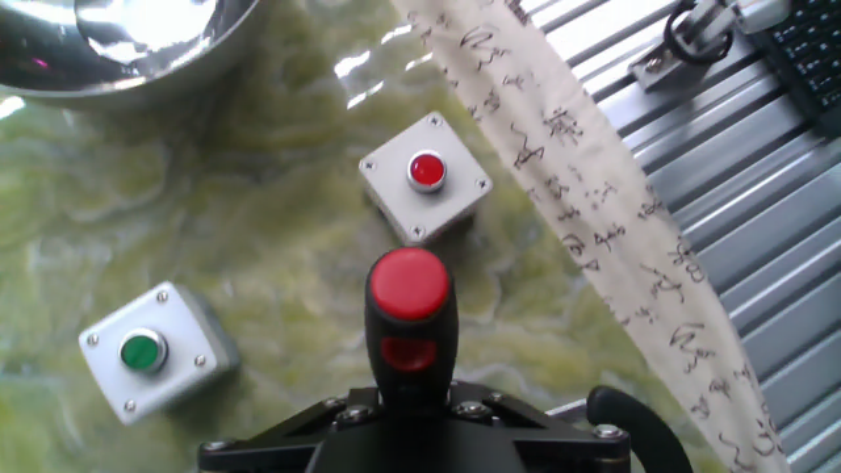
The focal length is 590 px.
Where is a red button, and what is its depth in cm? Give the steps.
Position in the image: (427, 168)
Opposite edges: (409, 170), (444, 170)
Apparent size = 444 - 409 = 35 px
Physical size ≈ 2.5 cm
Distance = focal length × physical size / apparent size = 590 × 2.5 / 35 = 42.1 cm
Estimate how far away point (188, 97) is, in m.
0.52
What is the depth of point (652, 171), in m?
0.54
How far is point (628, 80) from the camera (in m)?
0.55
